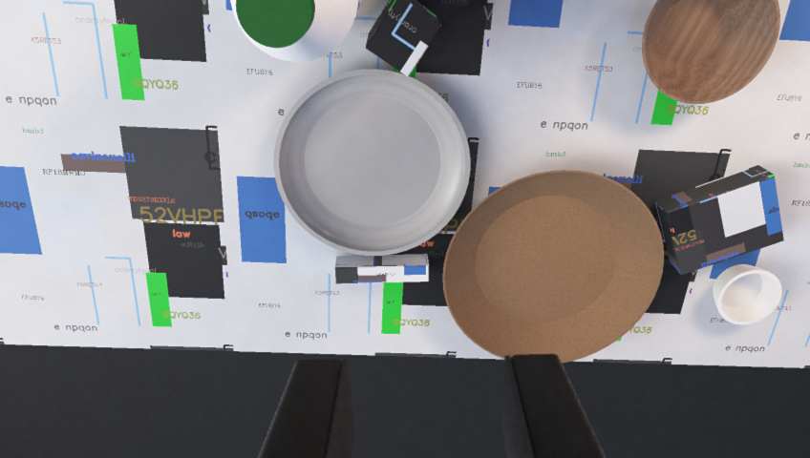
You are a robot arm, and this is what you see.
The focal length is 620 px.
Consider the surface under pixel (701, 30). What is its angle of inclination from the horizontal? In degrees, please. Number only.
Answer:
0
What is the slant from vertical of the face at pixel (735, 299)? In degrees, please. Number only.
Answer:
90
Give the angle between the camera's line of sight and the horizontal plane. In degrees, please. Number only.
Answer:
65
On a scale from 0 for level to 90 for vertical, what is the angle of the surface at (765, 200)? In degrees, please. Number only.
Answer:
0
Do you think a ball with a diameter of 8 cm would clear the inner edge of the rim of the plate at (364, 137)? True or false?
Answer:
true
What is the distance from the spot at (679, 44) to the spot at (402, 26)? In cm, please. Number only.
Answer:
20
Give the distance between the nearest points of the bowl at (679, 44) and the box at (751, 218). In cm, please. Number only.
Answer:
8
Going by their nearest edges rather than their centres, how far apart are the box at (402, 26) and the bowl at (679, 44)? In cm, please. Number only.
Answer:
13
